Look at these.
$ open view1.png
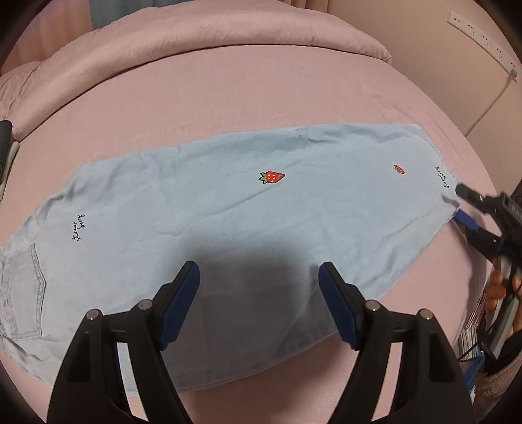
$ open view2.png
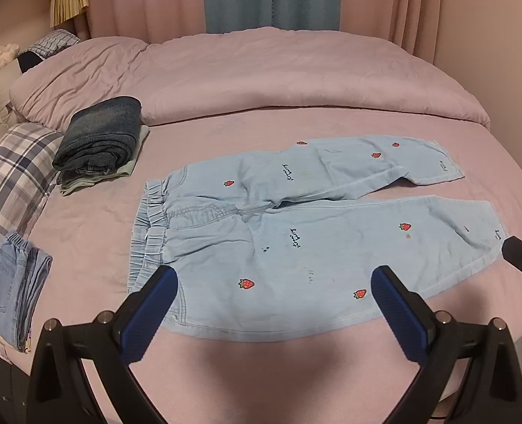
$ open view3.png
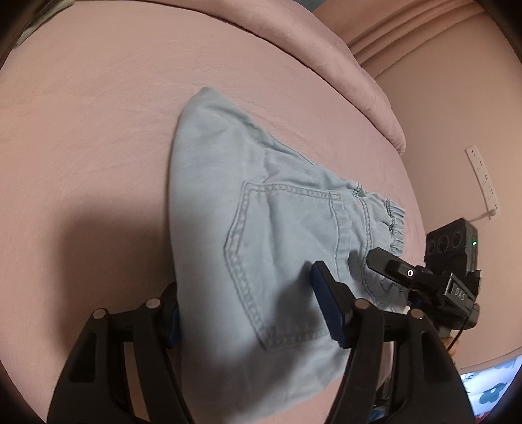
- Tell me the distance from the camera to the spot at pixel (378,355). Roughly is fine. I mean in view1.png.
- 44 millimeters
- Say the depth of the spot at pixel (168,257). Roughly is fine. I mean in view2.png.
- 304 millimeters
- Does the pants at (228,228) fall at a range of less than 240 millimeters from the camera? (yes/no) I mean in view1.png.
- yes
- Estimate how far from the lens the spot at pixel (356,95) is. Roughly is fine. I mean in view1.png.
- 255 millimeters
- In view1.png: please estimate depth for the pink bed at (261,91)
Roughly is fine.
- 224 millimeters
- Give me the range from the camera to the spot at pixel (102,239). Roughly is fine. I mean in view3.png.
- 88 millimeters
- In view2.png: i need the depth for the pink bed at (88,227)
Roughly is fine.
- 362 millimeters
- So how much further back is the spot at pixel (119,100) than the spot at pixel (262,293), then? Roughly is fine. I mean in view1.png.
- 100 millimeters
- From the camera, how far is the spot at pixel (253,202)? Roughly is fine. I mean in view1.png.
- 143 millimeters
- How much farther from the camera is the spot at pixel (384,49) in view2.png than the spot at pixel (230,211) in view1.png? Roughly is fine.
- 642 millimeters
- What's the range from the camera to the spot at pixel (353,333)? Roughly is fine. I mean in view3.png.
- 70 millimeters
